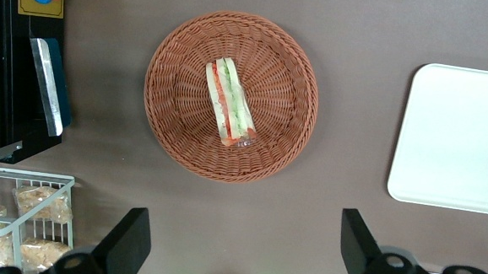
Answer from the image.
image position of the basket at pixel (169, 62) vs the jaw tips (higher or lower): higher
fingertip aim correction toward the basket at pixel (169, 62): 0.162 m to the left and 0.064 m up
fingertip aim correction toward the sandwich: 0.052 m to the left and 0.005 m up
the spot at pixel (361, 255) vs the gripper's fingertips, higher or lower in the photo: lower
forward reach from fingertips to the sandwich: 0.352 m
